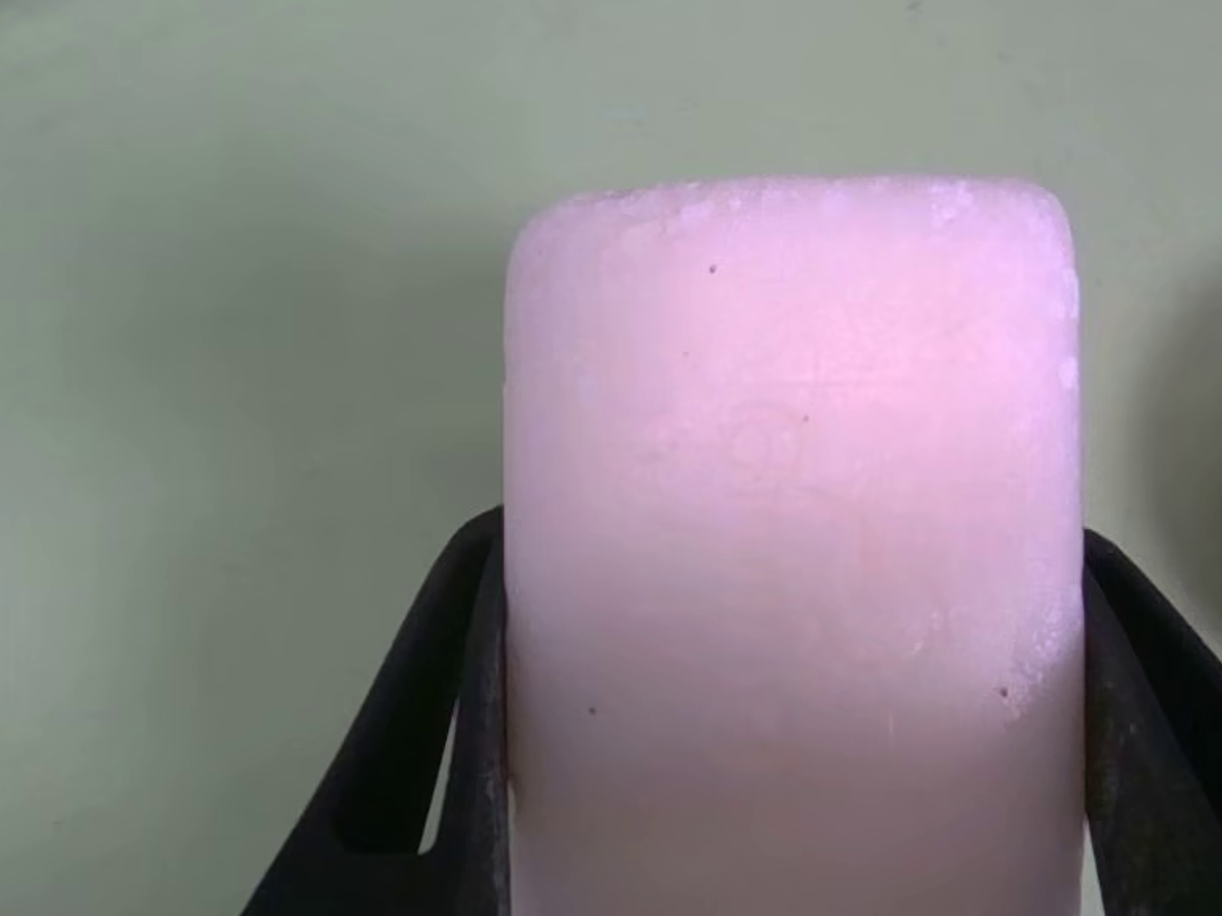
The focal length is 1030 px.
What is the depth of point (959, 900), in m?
0.109
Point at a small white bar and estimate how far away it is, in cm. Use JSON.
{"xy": [791, 395], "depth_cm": 10.6}
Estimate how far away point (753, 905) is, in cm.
11.0
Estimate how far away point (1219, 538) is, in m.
0.162
